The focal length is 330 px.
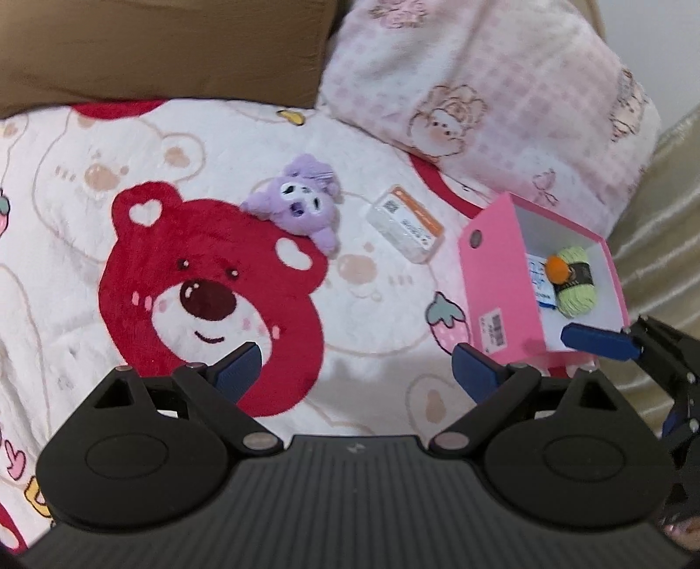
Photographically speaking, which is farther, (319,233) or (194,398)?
(319,233)

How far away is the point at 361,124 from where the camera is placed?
0.44 metres

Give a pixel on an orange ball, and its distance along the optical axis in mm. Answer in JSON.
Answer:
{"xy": [557, 265], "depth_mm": 450}

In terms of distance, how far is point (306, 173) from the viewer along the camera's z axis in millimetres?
345

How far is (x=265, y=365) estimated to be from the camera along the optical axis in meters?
0.28

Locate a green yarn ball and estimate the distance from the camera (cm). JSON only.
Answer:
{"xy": [575, 285], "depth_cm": 44.5}

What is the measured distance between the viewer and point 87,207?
10.10 inches

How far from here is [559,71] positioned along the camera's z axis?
34.8 cm

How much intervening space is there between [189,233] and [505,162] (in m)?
0.46

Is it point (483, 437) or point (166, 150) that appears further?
point (166, 150)

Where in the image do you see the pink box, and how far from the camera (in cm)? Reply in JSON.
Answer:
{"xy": [499, 280], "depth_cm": 35.8}

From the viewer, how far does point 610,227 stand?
532mm

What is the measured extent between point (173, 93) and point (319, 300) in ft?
1.07

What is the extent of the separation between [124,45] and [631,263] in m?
1.20

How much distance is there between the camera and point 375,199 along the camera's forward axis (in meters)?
0.41

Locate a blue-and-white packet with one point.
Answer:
(539, 280)

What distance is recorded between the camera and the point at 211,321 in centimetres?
27.4

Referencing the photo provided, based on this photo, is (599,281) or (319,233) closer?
(319,233)

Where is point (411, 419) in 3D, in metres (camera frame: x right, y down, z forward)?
(0.060, 0.154, 0.310)

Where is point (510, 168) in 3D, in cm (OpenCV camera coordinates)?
(25.0, -16.1, 46.1)

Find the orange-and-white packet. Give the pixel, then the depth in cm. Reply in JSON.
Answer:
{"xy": [406, 223], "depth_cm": 38.0}

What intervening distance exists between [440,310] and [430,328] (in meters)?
0.03

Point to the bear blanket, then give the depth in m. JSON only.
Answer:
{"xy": [210, 280], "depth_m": 0.286}
